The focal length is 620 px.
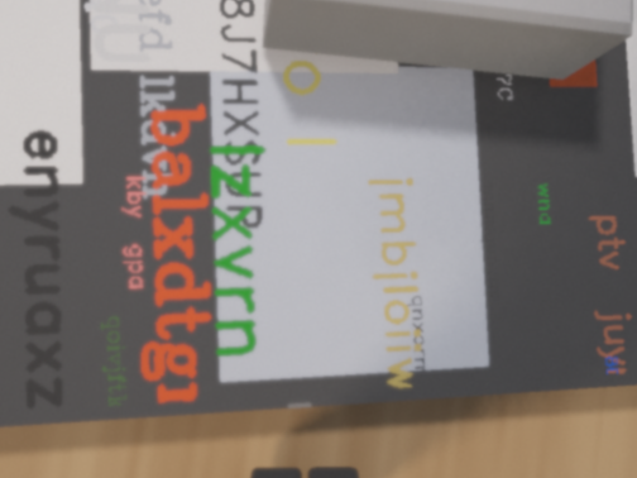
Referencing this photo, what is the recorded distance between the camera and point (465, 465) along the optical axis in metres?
0.123

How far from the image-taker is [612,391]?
0.129 metres

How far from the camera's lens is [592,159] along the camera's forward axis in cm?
12.2

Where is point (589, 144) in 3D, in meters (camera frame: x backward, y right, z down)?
(-0.123, 0.053, -0.018)

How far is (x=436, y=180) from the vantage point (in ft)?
0.384

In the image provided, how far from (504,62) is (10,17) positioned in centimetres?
8.7

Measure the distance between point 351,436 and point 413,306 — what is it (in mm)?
29

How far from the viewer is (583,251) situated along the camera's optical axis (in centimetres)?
12.0

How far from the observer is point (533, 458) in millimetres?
125

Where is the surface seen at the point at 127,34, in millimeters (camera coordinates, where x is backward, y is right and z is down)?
(-110, -34, -36)

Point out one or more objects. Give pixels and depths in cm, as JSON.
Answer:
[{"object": "book", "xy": [282, 202], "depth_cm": 11.2}, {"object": "block", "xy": [453, 10], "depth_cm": 9.7}]

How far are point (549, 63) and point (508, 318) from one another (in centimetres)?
4.7

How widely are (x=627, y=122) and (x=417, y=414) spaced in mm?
71

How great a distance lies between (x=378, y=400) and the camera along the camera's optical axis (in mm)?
111

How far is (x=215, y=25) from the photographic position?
0.371ft
